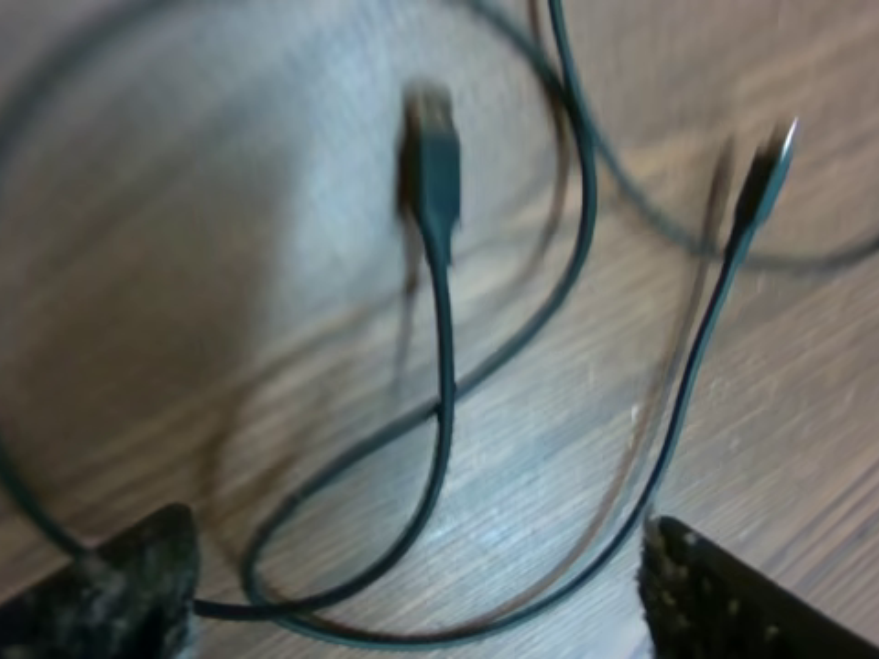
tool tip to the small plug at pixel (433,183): 3.9 inches
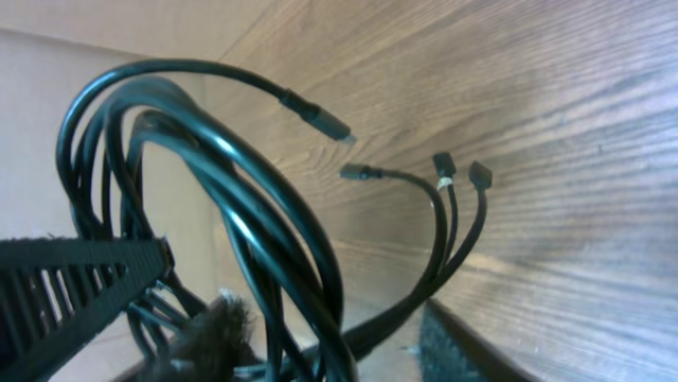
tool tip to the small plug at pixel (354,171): 12.9 inches
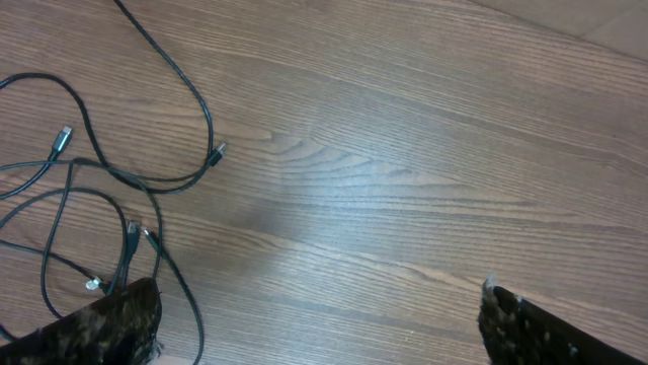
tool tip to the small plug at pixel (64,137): 16.0 inches
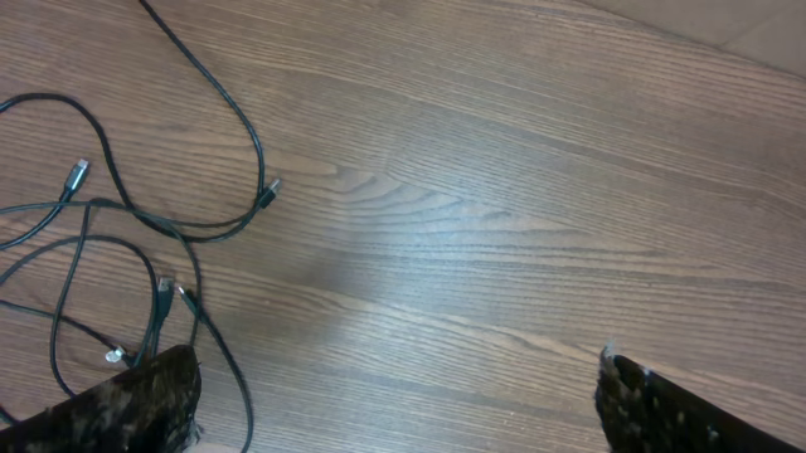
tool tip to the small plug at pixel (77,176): 16.1 inches
